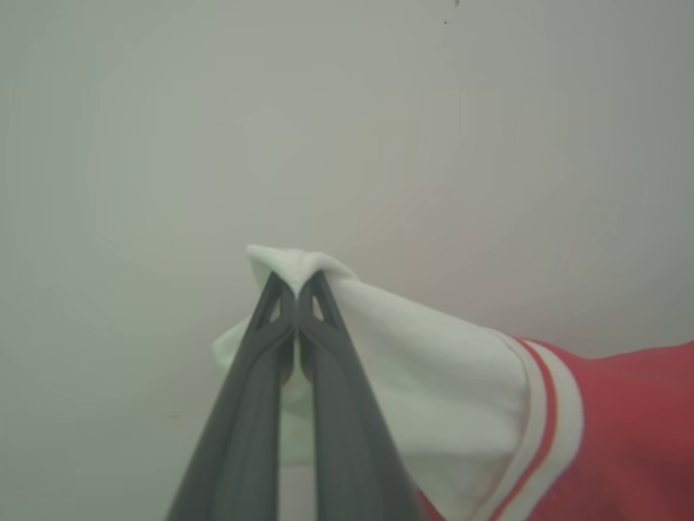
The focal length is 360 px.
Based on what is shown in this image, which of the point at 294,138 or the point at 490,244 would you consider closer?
the point at 294,138

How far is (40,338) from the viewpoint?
261 mm

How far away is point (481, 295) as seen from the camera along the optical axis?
0.332 metres

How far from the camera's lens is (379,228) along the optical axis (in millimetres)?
295

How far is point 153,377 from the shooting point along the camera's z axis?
29.0 centimetres

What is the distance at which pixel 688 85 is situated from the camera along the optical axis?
1.049ft

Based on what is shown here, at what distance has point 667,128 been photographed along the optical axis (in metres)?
0.327

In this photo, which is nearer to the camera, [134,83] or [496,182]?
[134,83]

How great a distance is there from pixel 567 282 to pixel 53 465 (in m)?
0.496

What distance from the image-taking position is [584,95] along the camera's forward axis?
0.989 ft

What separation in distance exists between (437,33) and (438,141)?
7.7cm

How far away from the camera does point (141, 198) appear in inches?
9.83

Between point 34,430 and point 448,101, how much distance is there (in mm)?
442

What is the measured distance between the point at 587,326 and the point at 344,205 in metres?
0.268

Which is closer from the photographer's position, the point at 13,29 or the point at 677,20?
the point at 13,29

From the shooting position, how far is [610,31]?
11.45 inches

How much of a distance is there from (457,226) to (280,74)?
7.22 inches

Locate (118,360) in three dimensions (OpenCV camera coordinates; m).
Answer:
(-0.189, 0.083, 0.280)

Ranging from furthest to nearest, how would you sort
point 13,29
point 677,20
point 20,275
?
1. point 677,20
2. point 20,275
3. point 13,29

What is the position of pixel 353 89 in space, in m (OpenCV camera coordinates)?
(0.004, -0.126, 0.261)

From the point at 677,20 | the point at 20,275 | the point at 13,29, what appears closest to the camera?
the point at 13,29

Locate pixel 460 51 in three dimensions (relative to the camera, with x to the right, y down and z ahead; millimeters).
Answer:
(84, -156, 270)

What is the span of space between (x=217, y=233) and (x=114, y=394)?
169mm
